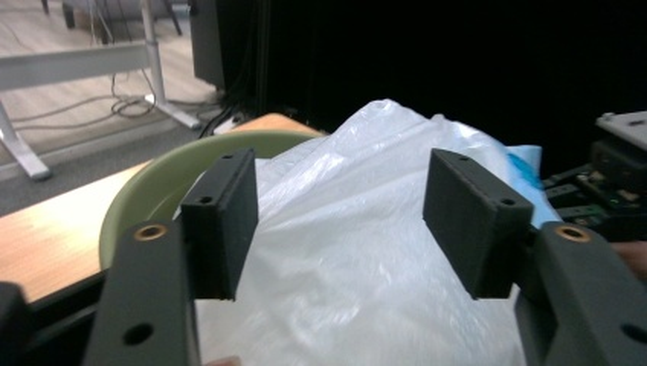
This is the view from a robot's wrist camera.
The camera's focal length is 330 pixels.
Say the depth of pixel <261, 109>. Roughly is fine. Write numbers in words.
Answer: Six feet.
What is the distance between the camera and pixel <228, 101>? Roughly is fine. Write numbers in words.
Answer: Seven feet.
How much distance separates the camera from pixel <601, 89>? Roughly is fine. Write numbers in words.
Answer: Three feet.
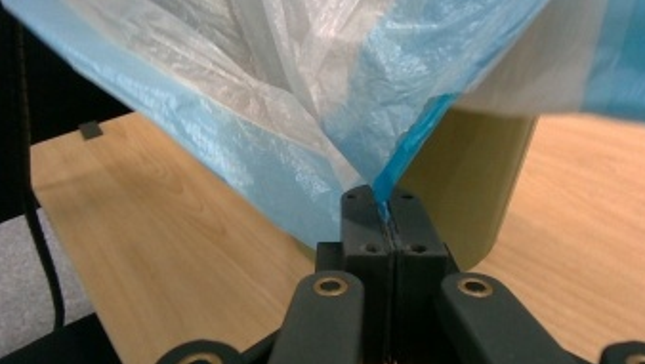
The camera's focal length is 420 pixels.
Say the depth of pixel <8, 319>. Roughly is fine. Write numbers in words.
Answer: Four feet.
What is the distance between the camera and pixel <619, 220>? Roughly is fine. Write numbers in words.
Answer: One foot.
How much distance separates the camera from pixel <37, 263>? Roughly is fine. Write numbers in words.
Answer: Four feet.
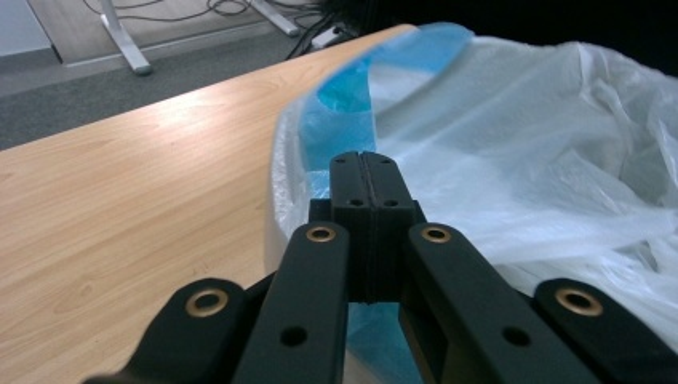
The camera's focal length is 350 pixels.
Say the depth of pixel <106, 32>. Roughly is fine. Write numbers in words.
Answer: Five feet.
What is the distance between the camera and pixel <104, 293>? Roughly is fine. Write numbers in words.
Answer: One foot.
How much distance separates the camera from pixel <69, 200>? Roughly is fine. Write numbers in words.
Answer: One foot.
